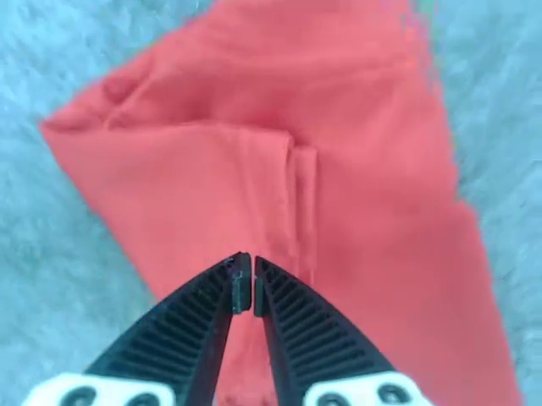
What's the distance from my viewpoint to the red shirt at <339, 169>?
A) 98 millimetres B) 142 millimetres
B
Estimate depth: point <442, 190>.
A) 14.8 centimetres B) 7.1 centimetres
A
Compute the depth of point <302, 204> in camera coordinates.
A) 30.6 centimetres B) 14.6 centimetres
B
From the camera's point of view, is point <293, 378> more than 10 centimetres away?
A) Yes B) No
B
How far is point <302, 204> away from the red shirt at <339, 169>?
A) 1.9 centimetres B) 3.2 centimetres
A
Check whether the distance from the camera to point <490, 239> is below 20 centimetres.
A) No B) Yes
B
